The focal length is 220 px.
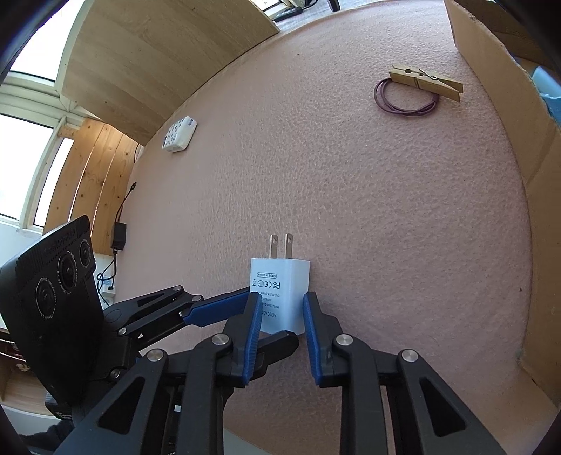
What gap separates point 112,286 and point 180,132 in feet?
1.554

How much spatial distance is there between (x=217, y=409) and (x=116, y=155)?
826 mm

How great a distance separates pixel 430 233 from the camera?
0.100 meters

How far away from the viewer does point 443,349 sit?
8.2 centimetres

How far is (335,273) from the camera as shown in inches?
5.15

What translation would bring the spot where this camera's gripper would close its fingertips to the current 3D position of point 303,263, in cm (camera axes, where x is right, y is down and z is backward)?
(1.2, -2.4, -0.1)

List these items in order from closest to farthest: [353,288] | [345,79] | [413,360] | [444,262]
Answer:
[413,360] → [444,262] → [353,288] → [345,79]

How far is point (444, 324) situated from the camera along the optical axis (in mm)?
85

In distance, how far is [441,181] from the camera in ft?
0.321

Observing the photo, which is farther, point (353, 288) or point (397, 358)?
point (353, 288)

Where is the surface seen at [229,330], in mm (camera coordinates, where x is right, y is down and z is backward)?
(-23, 38, -87)

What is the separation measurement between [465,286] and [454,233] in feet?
0.096

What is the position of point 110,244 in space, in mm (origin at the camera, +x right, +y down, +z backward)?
(-452, 3, -443)

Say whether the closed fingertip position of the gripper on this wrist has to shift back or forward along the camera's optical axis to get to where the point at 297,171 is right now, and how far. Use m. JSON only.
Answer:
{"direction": "forward", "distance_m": 0.033}

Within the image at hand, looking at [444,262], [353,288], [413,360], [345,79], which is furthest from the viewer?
[345,79]

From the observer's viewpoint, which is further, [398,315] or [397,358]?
[398,315]

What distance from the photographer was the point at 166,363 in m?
0.065

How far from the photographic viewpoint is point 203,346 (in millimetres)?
74

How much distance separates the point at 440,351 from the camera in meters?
0.083

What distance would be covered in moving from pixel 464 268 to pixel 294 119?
0.179 meters

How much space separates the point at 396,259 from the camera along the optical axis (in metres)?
0.110

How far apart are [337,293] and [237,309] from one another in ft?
0.227

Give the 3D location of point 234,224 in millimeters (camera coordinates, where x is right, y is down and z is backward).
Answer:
(-44, -17, -195)

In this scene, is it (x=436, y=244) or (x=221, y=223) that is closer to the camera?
(x=436, y=244)

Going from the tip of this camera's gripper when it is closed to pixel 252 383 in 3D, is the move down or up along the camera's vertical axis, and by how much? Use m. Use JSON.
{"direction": "down", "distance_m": 0.080}

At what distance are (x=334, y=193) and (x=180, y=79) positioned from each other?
475 mm

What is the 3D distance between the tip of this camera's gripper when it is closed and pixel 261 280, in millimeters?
20
